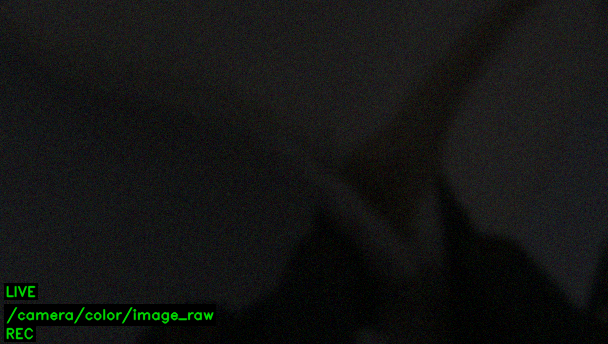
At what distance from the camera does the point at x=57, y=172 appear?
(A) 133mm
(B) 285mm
A
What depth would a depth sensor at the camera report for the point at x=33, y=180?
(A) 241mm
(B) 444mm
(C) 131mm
C
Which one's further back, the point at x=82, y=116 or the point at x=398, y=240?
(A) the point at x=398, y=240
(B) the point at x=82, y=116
B
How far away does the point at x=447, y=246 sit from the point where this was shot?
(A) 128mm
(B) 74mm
B
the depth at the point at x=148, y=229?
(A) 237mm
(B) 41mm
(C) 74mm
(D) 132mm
D
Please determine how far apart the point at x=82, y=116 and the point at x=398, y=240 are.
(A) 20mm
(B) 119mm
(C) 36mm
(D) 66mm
B
